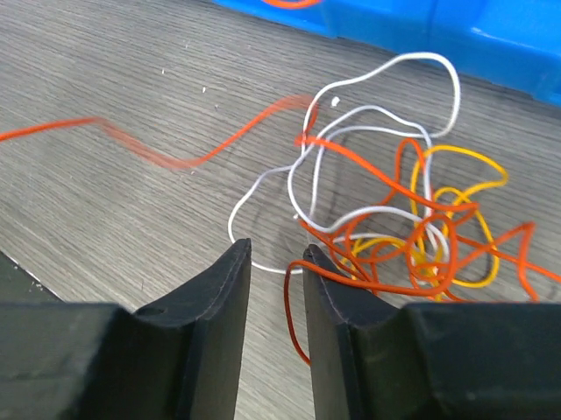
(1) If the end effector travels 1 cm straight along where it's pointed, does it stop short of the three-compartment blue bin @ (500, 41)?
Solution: yes
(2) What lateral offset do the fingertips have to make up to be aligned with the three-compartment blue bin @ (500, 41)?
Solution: right: 6.8 cm
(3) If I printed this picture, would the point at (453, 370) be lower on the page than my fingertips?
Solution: yes
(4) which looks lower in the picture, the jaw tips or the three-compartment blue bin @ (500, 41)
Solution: the jaw tips
